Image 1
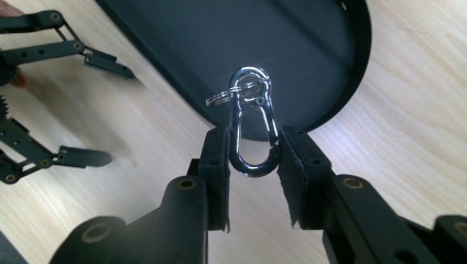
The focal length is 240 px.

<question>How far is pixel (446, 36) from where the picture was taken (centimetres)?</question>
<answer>About 19.8 centimetres.</answer>
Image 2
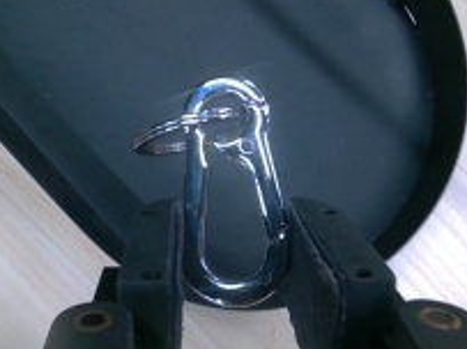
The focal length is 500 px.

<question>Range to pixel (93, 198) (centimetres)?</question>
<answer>About 21.0 centimetres.</answer>
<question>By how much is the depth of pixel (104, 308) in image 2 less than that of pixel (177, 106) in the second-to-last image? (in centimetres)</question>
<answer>14.8 centimetres.</answer>
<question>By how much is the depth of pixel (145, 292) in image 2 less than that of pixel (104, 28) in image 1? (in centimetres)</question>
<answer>15.2 centimetres.</answer>
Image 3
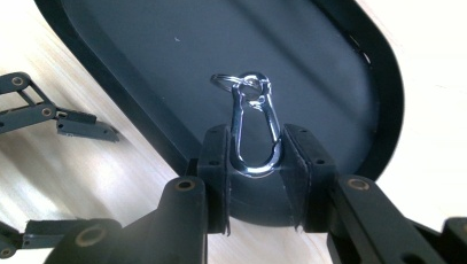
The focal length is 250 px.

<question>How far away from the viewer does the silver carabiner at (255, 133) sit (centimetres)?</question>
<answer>About 19.2 centimetres.</answer>
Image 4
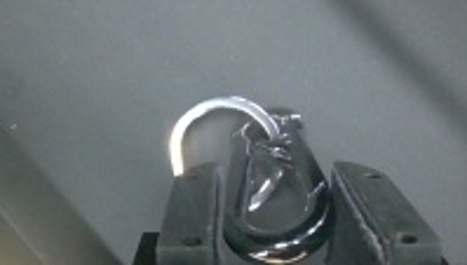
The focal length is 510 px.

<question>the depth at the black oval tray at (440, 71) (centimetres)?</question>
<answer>About 13.6 centimetres.</answer>
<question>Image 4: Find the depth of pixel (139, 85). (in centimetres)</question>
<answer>About 13.9 centimetres.</answer>
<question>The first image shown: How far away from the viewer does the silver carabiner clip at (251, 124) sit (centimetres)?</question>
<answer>About 21.1 centimetres.</answer>
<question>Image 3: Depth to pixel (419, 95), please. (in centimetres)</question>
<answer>About 17.8 centimetres.</answer>
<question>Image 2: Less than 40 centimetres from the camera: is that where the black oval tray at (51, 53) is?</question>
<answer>Yes.</answer>
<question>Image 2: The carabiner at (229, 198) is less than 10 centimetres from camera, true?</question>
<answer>No.</answer>
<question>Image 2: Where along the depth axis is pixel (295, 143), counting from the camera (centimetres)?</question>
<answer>About 21.0 centimetres.</answer>
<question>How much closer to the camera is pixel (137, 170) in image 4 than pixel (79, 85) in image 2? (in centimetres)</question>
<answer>7.4 centimetres.</answer>
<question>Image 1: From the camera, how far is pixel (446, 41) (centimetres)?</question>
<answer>About 19.8 centimetres.</answer>
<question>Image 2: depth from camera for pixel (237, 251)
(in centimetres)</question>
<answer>About 21.0 centimetres.</answer>
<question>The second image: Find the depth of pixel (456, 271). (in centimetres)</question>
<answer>About 21.0 centimetres.</answer>
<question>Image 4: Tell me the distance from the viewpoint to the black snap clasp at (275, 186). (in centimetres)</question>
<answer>About 10.0 centimetres.</answer>
